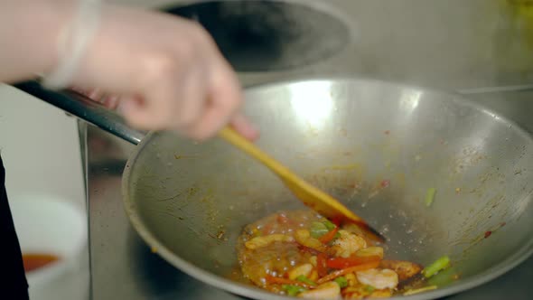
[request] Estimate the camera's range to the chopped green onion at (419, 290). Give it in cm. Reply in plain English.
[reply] The chopped green onion at (419, 290) is at a depth of 65.4cm.
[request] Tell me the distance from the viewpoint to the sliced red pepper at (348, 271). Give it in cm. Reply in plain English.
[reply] Seen from the camera, the sliced red pepper at (348, 271) lies at a depth of 71.8cm.
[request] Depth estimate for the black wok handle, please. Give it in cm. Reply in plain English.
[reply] Looking through the camera, the black wok handle is about 75.2cm away.
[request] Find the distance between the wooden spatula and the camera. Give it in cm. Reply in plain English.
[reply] The z-distance from the camera to the wooden spatula is 69.8cm.
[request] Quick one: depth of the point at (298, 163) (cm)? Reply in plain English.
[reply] Relative to the camera, the point at (298, 163) sits at a depth of 84.6cm.
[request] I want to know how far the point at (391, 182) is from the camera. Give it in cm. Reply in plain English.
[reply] Measured from the camera, the point at (391, 182) is 82.9cm away.
